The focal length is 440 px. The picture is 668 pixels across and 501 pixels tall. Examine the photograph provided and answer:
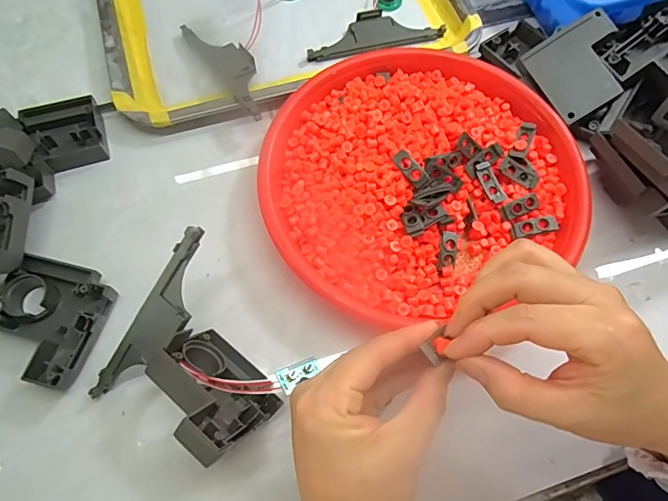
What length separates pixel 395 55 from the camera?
1.311 ft

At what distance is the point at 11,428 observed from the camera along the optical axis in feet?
0.990

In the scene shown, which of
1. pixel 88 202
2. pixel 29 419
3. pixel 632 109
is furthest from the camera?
pixel 632 109

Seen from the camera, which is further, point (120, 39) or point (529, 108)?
point (120, 39)

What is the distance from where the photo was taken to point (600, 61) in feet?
1.194

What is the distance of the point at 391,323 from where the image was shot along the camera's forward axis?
0.306 meters

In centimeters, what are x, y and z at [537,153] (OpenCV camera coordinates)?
(17.3, -8.3, 37.4)

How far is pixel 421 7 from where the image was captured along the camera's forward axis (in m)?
0.458

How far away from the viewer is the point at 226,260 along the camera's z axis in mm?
349

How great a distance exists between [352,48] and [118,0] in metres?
0.242

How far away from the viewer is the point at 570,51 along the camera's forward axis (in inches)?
14.99

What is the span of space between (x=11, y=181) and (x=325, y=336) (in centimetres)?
25.5

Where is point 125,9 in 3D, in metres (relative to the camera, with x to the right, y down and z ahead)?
(-0.210, -0.242, 0.443)

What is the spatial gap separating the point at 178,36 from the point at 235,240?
0.735ft

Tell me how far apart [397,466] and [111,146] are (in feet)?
1.154

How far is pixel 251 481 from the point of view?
289 millimetres

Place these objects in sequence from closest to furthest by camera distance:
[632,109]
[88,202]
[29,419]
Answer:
[29,419] → [88,202] → [632,109]

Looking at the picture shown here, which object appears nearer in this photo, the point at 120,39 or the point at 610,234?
the point at 610,234

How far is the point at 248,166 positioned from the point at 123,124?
12.2 centimetres

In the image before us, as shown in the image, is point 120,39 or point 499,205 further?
point 120,39

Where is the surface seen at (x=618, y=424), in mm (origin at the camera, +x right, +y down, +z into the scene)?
(127, 78, 197)

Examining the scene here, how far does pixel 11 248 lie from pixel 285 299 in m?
0.196

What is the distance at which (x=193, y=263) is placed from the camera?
1.134 ft
